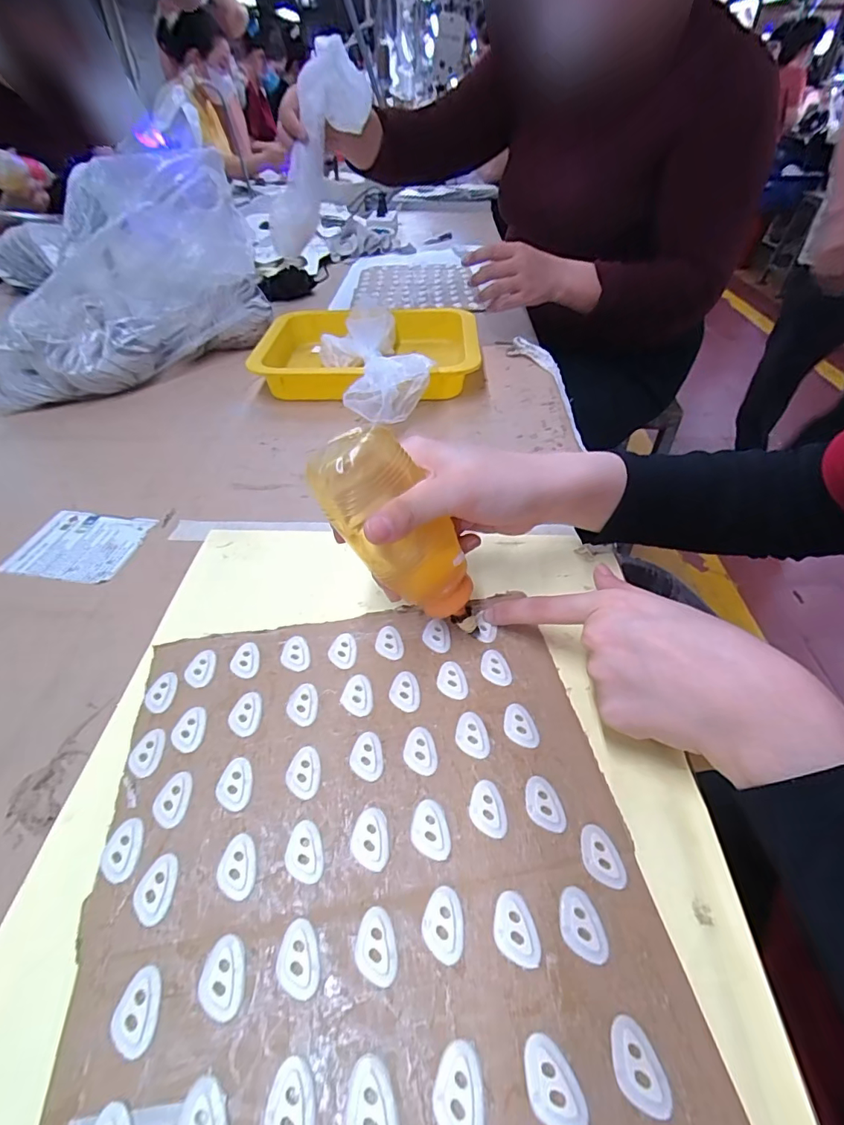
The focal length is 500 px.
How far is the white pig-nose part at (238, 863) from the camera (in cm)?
22.2
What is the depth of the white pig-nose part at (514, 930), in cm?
20.6
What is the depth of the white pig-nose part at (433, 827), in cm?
23.3
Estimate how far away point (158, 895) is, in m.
0.21
